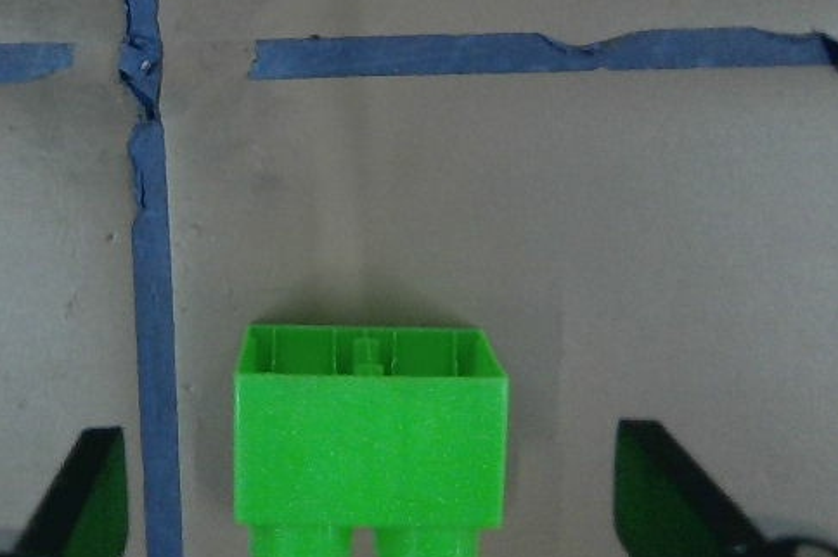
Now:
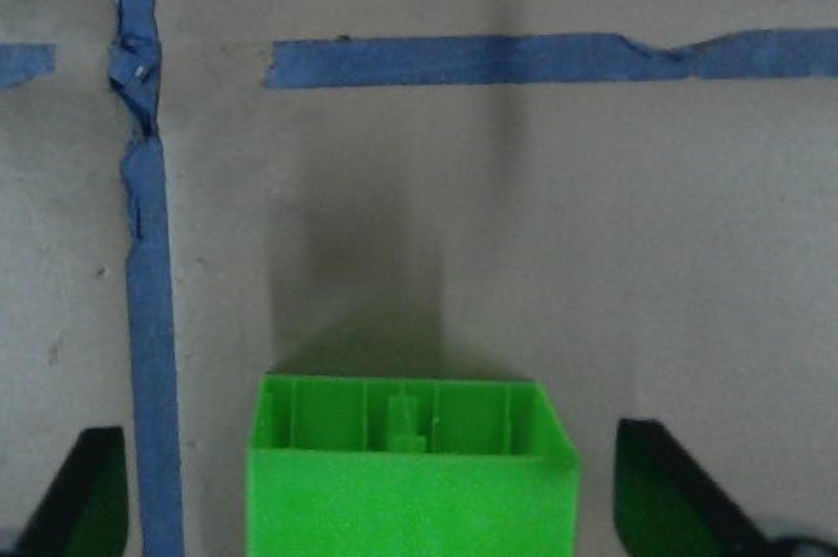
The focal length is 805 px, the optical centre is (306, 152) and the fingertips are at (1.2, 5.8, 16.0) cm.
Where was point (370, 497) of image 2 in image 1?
[336, 414]
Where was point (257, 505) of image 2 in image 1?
[242, 425]
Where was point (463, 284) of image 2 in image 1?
[416, 246]
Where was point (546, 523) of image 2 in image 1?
[481, 435]
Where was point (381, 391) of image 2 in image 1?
[348, 336]
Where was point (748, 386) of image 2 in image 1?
[659, 332]
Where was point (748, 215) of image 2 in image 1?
[651, 184]
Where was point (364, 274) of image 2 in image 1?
[332, 238]
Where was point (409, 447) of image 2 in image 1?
[369, 372]
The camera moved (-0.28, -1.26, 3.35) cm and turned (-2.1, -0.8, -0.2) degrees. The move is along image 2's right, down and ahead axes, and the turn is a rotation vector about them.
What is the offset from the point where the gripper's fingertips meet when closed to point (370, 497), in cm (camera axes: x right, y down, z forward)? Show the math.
Match in image 1: (336, 414)
Lens distortion: small
With the camera's turn undone = (336, 414) rotated by (2.1, 0.8, 0.2) degrees = (346, 382)
Disparity in y = 382 − 497 = -115 px
Pixels from centre = 382 − 152 = 230 px
Depth = (focal length × move down − pixels from centre × move ahead) / disparity = (805 × (-1.26) − 230 × 3.35) / (-115) = (-1014.3 − 770.5) / (-115) = -1784.8 / (-115) = 15.5 cm
Right of the camera = (x − centre x) × depth / focal length = (370 − 306) × 15.5 / 805 = 1.2 cm
Down from the camera = (y − centre y) × depth / focal length = (497 − 152) × 15.5 / 805 = 6.6 cm
From the fingertips = (right, down, depth) − fingertips = (1.2, 6.6, 15.5) − (1.2, 5.8, 16.0) = (0.0, 0.8, -0.5) cm
Between the fingers? yes
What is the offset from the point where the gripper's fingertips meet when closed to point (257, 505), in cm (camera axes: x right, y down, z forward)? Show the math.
Match in image 1: (242, 425)
Lens distortion: small
With the camera's turn undone = (242, 425) rotated by (2.1, 0.8, 0.2) degrees = (253, 392)
Disparity in y = 392 − 505 = -113 px
Pixels from centre = 392 − 152 = 240 px
Depth = (focal length × move down − pixels from centre × move ahead) / disparity = (805 × (-1.26) − 240 × 3.35) / (-113) = (-1014.3 − 804) / (-113) = -1818.3 / (-113) = 16.1 cm
Right of the camera = (x − centre x) × depth / focal length = (257 − 306) × 16.1 / 805 = -1.0 cm
Down from the camera = (y − centre y) × depth / focal length = (505 − 152) × 16.1 / 805 = 7.1 cm
From the fingertips = (right, down, depth) − fingertips = (-1.0, 7.1, 16.1) − (1.2, 5.8, 16.0) = (-2.2, 1.3, 0.1) cm
Between the fingers? maybe
